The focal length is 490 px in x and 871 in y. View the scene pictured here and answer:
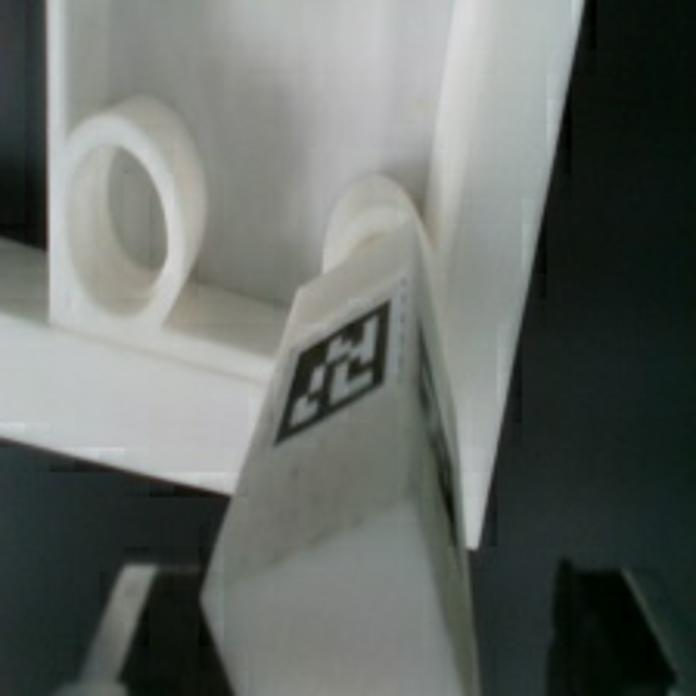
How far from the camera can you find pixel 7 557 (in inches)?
6.87

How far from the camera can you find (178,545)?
177mm

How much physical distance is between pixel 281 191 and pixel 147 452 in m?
0.058

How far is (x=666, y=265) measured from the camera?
0.162 m

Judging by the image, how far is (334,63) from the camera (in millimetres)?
143

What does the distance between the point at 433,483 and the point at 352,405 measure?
1.5 cm

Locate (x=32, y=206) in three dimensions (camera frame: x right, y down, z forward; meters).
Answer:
(-0.097, -0.023, 0.148)

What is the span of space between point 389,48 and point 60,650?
17.0cm

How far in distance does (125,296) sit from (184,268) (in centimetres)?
1.8

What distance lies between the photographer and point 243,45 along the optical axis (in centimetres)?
14.1

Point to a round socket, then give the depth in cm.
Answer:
(125, 219), 14.8 cm

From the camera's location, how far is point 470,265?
130mm

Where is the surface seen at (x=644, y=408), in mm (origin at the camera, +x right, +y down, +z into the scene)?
(103, 13, 173)

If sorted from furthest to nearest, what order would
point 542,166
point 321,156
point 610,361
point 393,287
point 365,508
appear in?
point 610,361 → point 321,156 → point 542,166 → point 393,287 → point 365,508

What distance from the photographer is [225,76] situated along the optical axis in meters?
0.142

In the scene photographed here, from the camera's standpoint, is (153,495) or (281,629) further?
(153,495)

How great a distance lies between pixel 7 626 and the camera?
0.180 meters

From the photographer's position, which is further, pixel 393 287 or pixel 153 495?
pixel 153 495
